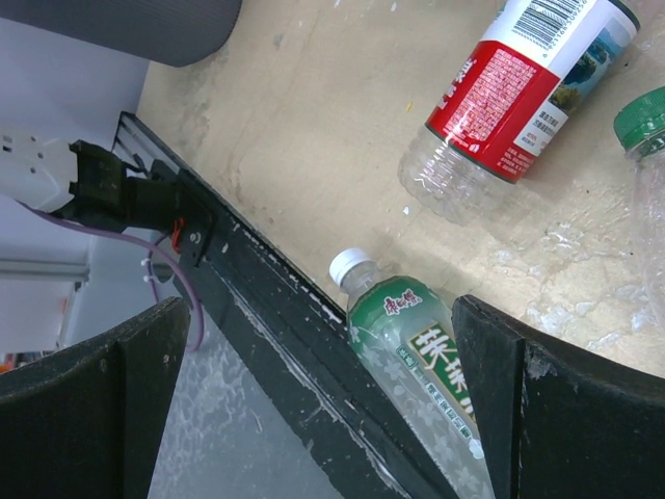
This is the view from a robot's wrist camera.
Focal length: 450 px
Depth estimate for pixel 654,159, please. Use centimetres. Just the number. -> 19.1
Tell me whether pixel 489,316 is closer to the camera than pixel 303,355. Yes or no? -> Yes
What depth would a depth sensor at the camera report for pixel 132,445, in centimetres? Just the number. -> 10.4
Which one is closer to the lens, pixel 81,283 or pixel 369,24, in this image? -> pixel 369,24
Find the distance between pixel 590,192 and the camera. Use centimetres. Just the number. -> 24.5
